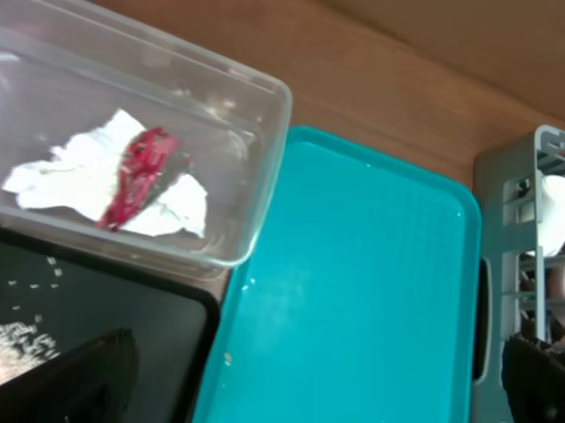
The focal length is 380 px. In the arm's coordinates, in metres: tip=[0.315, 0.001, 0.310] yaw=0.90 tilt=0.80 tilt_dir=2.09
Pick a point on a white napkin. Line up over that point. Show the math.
White napkin: at (71, 181)
Spot straight below the gripper: (208, 325)
Offset right in the picture: about -0.134 m
Offset up in the picture: about 0.125 m
Picture right, in the arm's axes = (cos(yaw), sin(yaw)) = (cos(0.90), sin(0.90)) = (0.622, 0.783)
Picture up, in the arm's axes = (-sin(yaw), cos(yaw)) = (-0.783, 0.622)
Move = offset right * picture right + offset up * picture up = -0.134 * (0.622, 0.783) + 0.125 * (-0.783, 0.622) = (-0.181, -0.027) m
Target = tip + move = (0.315, 0.001) + (-0.181, -0.027) = (0.134, -0.026) m
Length of the move = sqrt((-0.181)^2 + (-0.027)^2) = 0.183 m
Lined up before the move (within 0.02 m)? 0.183 >= 0.02, so no
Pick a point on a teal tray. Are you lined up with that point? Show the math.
Teal tray: at (343, 347)
Spot straight below the gripper: (208, 325)
Offset right in the picture: about 0.148 m
Offset up in the picture: about -0.023 m
Picture right, in the arm's axes = (cos(yaw), sin(yaw)) = (cos(0.90), sin(0.90)) = (0.622, 0.783)
Picture up, in the arm's axes = (-sin(yaw), cos(yaw)) = (-0.783, 0.622)
Move = offset right * picture right + offset up * picture up = 0.148 * (0.622, 0.783) + (-0.023) * (-0.783, 0.622) = (0.110, 0.102) m
Target = tip + move = (0.315, 0.001) + (0.110, 0.102) = (0.425, 0.103) m
Length of the move = sqrt(0.110^2 + 0.102^2) = 0.150 m
Lined up (within 0.02 m)? 0.150 >= 0.02, so no
